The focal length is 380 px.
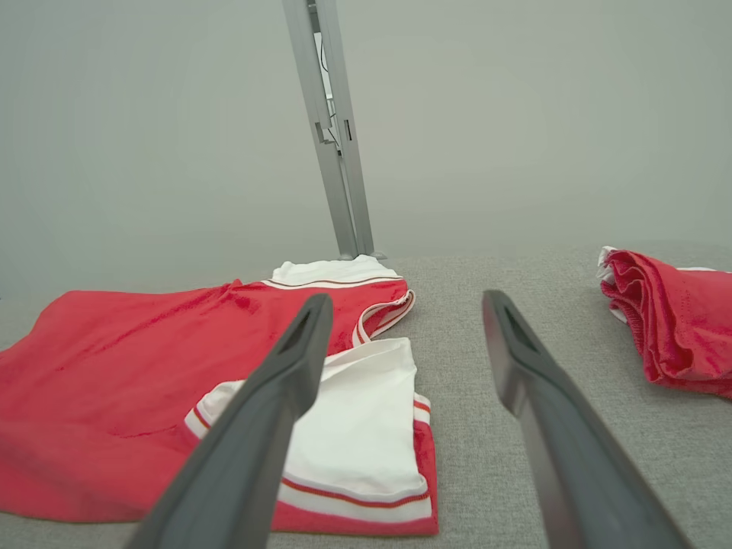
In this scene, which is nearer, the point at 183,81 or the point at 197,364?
the point at 197,364

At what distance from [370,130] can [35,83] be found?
648 mm

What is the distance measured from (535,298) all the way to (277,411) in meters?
0.318

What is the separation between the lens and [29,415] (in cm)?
30.2

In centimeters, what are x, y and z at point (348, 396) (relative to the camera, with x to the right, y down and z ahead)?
(-1.1, 8.0, 24.9)

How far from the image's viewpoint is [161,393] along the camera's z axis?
29.7cm

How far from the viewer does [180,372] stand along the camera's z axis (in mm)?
316

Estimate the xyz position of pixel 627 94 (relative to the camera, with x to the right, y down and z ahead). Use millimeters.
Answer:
(421, -290, 564)

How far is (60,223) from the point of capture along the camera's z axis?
34.63 inches

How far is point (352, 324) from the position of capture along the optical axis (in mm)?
322

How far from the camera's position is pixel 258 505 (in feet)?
0.205

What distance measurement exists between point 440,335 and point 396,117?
1.533 ft

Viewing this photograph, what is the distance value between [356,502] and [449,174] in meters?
0.593

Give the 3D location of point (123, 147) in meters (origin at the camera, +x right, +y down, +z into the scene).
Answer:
(-0.477, -0.251, 0.763)

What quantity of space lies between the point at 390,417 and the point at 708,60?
0.724m

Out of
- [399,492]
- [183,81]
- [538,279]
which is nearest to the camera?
[399,492]

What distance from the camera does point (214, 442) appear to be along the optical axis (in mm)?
65

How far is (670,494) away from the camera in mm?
179

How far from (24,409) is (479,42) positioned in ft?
2.309

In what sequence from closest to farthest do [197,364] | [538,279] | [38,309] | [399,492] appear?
[399,492], [197,364], [538,279], [38,309]

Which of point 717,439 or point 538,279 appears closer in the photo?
point 717,439

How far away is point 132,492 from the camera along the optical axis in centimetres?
23.0

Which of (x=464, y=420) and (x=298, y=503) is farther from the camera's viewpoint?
(x=464, y=420)
